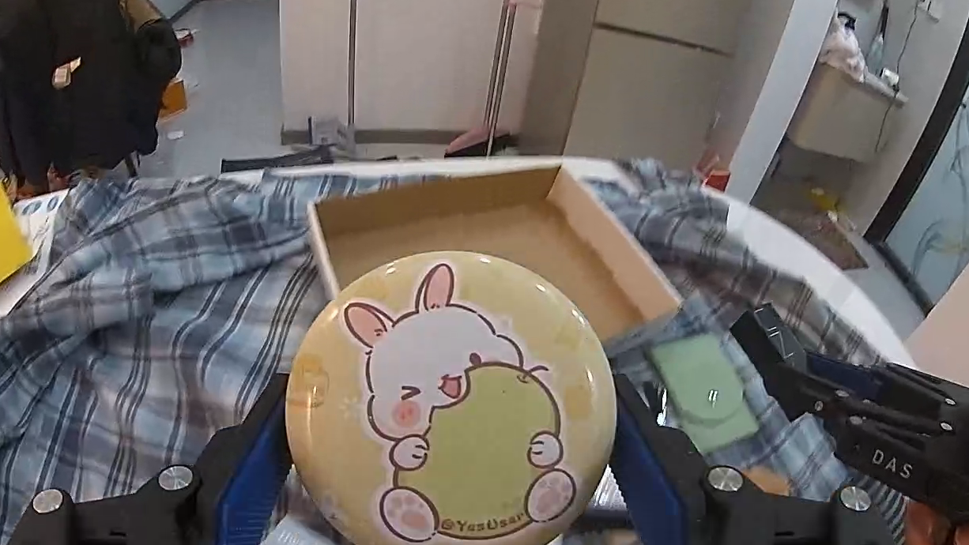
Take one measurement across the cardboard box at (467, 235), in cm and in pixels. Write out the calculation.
Real size ≈ 27.6 cm
Opposite edges: (310, 210), (654, 265)
Size in pixels = √((654 − 310)² + (265 − 210)²) = 348 px
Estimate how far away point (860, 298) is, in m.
0.443
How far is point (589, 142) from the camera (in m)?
1.462
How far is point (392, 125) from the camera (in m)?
1.848
